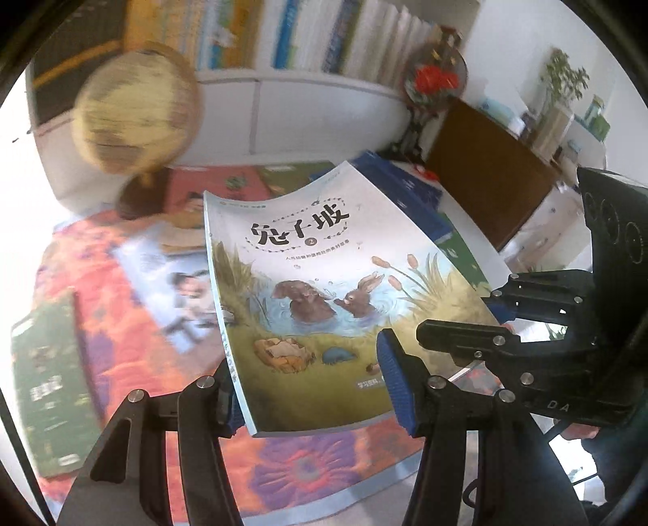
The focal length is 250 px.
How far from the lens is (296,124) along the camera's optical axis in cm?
46.9

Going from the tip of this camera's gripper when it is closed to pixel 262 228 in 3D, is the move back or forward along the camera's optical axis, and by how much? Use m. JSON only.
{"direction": "forward", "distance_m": 0.065}

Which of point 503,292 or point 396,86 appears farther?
point 396,86

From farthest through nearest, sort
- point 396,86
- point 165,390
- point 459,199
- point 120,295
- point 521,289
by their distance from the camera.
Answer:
point 459,199
point 396,86
point 120,295
point 165,390
point 521,289

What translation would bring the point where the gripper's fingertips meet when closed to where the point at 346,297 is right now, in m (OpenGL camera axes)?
(0.017, 0.017, -0.032)

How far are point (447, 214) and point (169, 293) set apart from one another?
54.9cm

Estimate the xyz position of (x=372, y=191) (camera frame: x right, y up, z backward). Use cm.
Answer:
(4.9, 7.4, -22.3)

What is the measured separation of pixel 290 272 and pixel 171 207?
0.864 feet

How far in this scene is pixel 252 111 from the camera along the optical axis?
407 millimetres

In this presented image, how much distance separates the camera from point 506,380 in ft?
0.29

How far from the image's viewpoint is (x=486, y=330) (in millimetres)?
114

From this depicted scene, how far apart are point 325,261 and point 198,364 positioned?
16.4cm

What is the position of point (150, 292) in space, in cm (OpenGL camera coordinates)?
(-19.9, -2.7, -24.1)

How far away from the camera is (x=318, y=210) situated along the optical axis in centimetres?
22.1

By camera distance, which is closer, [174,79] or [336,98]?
[174,79]

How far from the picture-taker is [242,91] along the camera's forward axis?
363 millimetres

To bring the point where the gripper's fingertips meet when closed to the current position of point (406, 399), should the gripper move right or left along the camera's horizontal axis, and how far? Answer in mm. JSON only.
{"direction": "right", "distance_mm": 29}

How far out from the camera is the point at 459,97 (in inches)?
18.34

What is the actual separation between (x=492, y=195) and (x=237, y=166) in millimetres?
592

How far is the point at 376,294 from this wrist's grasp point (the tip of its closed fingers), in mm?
54

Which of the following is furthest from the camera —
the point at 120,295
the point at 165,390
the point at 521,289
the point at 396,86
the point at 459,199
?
the point at 459,199

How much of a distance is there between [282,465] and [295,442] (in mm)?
28

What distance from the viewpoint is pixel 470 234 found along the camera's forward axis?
1.578 ft

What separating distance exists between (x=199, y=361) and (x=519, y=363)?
0.26m

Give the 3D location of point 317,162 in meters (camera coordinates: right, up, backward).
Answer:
(-0.006, 0.229, -0.498)

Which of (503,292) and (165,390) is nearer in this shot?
(503,292)

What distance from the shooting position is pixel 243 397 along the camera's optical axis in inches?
2.85
